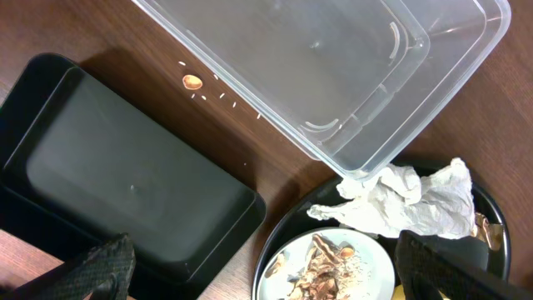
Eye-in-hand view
Query: How far back from the lens is the shallow black rectangular tray seen at <52, 225>, in centimeters?
Result: 31.0
Query: How much should the claw move across and up or down to aim at the plate seen at <376, 263>, in centimeters?
Result: right 14.7 / down 22.3
Query: the depth at the plate seen at <376, 263>, in centimeters?
Result: 36.0
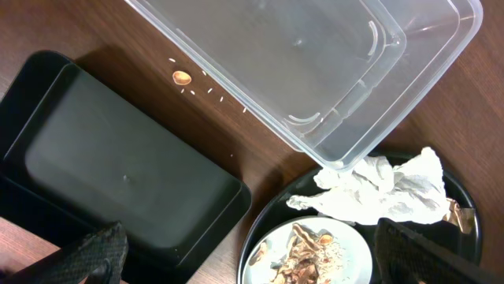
Query: How far back from the lens is the shallow black rectangular tray seen at <34, 208>, in centimeters?
Result: 30.3
Query: How much should the claw move across and up or down to aim at the plate seen at <356, 263>, in centimeters?
Result: right 14.9 / down 24.6
Query: the depth at the plate seen at <356, 263>, in centimeters?
Result: 36.6
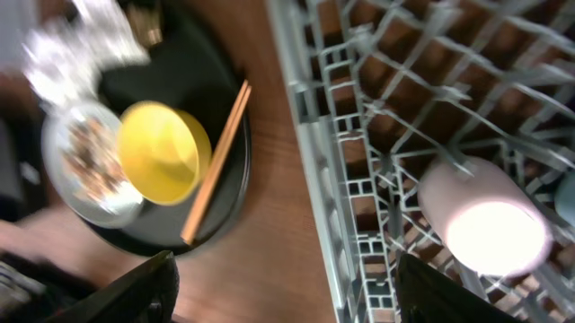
Query: How far back from the lens is the chopstick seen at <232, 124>, in centimeters?
Result: 32.4
Query: How much should the claw move across and up or down to aim at the round black tray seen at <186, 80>, in centimeters?
Result: left 12.3 / up 1.3
Query: the depth at the round black tray, in centimeters?
Result: 35.8
